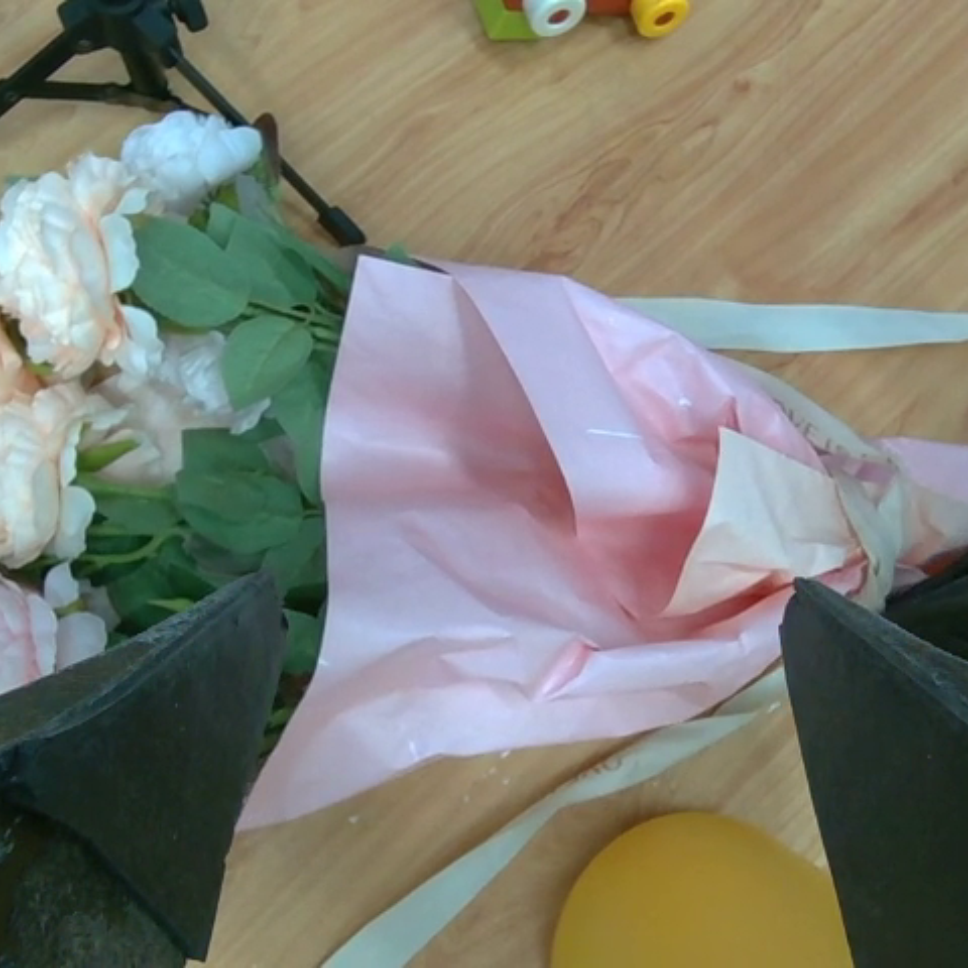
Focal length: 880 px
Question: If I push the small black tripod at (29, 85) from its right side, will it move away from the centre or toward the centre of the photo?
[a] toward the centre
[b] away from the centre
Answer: [b] away from the centre

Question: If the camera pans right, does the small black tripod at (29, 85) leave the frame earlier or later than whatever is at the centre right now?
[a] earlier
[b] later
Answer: [a] earlier

